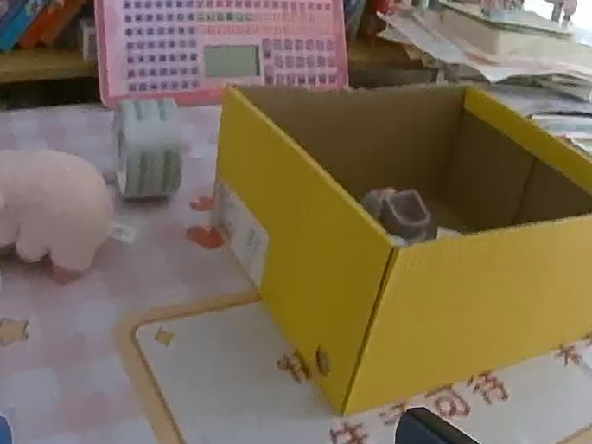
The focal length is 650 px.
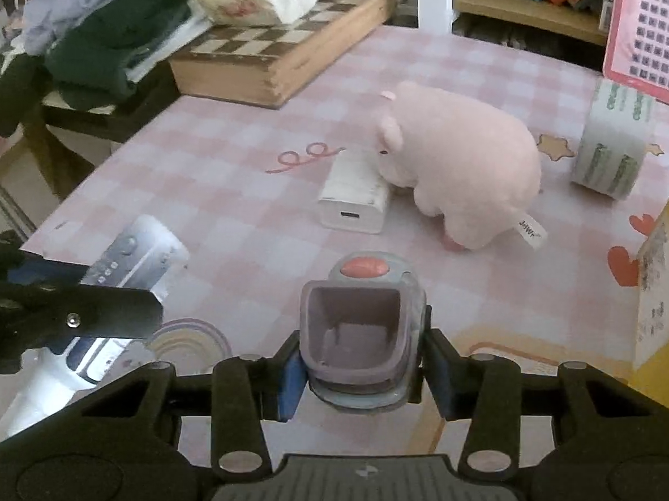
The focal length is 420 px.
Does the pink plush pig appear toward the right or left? right
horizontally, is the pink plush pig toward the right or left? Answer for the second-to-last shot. left
